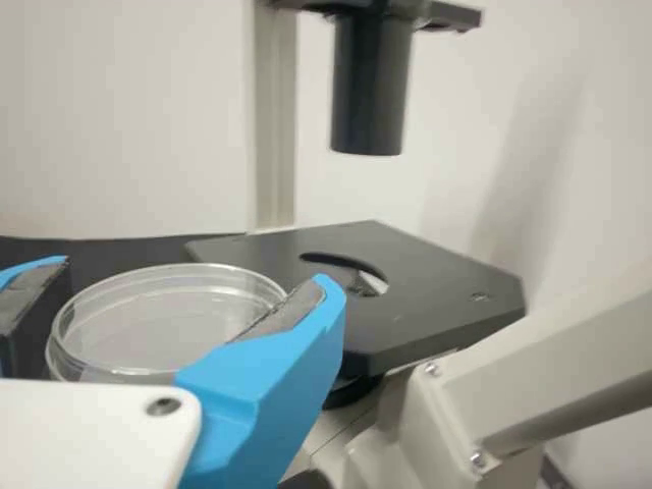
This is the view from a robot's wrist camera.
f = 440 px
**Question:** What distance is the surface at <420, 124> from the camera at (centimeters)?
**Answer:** Approximately 54.4 centimeters.

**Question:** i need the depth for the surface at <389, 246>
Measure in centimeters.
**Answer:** Approximately 36.2 centimeters.

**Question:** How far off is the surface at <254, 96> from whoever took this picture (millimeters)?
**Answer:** Approximately 383 millimeters.

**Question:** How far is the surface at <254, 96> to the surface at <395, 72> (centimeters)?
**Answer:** Approximately 17.1 centimeters.

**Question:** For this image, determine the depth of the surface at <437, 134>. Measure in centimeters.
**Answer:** Approximately 51.9 centimeters.

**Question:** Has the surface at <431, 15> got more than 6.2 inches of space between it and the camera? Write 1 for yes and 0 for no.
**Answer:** 1

